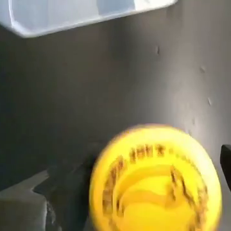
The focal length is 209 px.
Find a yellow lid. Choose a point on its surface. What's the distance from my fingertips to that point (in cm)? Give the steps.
Where the fingertips would meet: at (162, 153), depth ~ 10.9 cm
Yellow lid: at (154, 179), depth ~ 7.5 cm
Forward = object depth - fingertip depth = 7.5 - 10.9 = -3.4 cm
Right of the fingertips ~ -0.6 cm
Down from the fingertips ~ 0.4 cm
Distance = sqrt(forward**2 + right**2 + down**2) = sqrt((-3.4)**2 + (-0.6)**2 + 0.4**2) = 3.5 cm
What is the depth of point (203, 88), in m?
0.192
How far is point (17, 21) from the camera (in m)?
0.207
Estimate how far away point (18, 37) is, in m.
0.206
